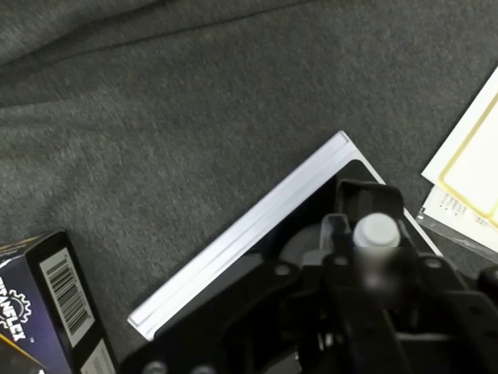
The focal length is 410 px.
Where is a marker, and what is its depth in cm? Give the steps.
Pixel: (376, 228)
Edges: (354, 230), (398, 229)
Span in pixels = sqrt((398 - 354)^2 + (230 - 229)^2) = 44 px
Physical span ≈ 1.6 cm
Depth = focal length * physical span / span in pixels = 410 * 1.6 / 44 = 14.9 cm
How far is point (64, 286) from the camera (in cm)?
25.3
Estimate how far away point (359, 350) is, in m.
0.081
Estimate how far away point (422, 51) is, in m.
0.298
